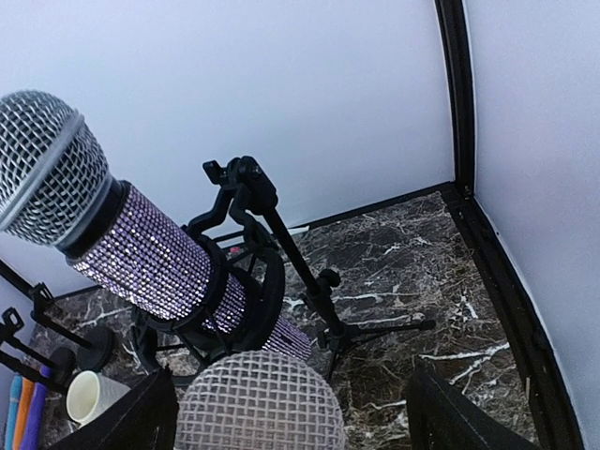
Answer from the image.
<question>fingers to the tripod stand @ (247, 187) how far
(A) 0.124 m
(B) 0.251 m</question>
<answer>A</answer>
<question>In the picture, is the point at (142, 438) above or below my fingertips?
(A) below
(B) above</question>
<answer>A</answer>
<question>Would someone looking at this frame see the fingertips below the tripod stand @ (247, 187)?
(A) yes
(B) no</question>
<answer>A</answer>
